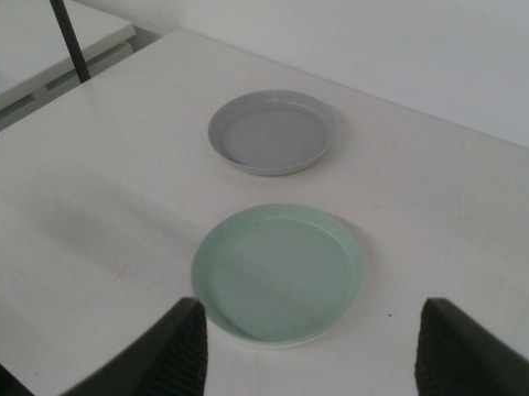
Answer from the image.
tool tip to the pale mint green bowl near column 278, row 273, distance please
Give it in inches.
16.8
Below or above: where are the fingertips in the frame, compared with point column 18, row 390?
above
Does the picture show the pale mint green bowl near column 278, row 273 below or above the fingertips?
above
